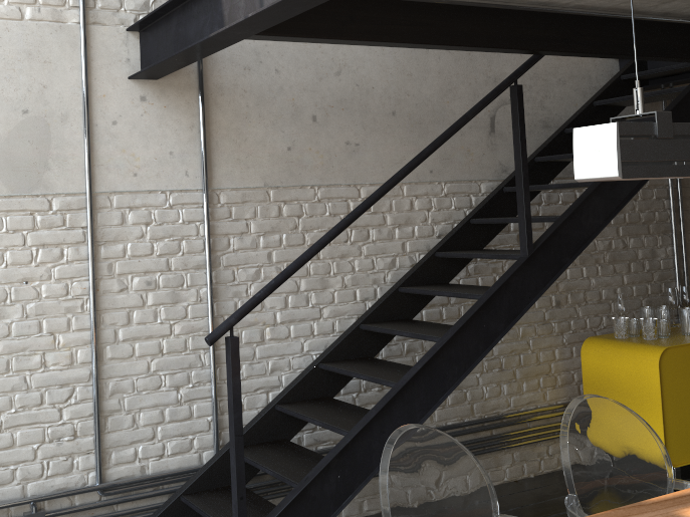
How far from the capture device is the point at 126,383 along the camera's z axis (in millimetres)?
4110

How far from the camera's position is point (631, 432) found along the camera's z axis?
9.89 feet

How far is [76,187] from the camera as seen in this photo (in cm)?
396

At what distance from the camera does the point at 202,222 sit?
4.29 meters

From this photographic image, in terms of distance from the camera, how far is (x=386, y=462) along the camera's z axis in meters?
2.61

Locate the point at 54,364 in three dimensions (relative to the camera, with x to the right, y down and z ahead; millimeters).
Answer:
(-1289, 474, 3944)

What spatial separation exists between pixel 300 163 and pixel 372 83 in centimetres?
63

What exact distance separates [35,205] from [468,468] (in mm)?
2241

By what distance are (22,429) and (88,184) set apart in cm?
110

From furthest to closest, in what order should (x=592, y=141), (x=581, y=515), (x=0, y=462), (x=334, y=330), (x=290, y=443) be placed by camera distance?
(x=334, y=330) > (x=290, y=443) > (x=0, y=462) > (x=581, y=515) > (x=592, y=141)

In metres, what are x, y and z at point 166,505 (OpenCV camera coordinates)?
(-0.79, 1.08, 4.01)

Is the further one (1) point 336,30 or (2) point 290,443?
(2) point 290,443

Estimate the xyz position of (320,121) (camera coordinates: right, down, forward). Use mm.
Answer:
(-125, -714, 4615)

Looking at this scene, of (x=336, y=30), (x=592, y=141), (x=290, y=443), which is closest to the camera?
(x=592, y=141)

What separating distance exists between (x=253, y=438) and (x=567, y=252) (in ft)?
5.59

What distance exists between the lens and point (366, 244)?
4787 mm

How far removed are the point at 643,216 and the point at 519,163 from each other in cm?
210

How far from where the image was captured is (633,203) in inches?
230

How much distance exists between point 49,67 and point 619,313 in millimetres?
3539

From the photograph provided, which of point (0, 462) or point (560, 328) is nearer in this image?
point (0, 462)

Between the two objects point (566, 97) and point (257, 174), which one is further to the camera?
point (566, 97)

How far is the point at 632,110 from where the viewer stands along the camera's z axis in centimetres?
582

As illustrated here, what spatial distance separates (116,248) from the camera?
160 inches
